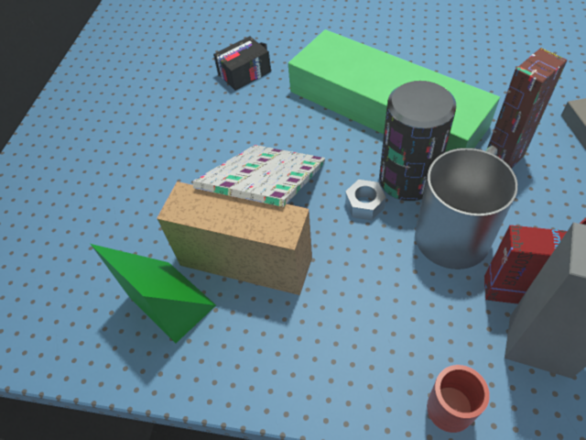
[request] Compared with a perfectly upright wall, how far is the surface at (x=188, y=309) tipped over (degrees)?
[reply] 0 deg
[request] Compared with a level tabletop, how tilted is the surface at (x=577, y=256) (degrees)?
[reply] 1 deg
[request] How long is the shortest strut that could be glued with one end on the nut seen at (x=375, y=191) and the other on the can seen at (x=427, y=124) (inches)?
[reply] 0.3 inches
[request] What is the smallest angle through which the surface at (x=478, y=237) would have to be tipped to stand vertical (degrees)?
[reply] 0 deg
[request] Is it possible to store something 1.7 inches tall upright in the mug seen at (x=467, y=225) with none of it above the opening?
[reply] yes
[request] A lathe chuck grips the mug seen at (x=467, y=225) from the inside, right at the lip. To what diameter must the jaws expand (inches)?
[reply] 3.0 inches
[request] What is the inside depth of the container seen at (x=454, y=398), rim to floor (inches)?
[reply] 1.8 inches
